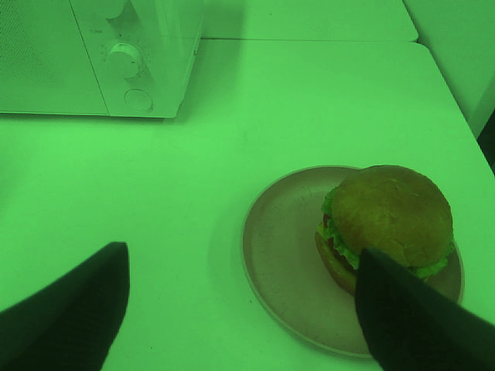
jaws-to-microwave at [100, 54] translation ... left 171 mm, then up 42 mm, then forward 389 mm
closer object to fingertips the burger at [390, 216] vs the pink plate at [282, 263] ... the burger
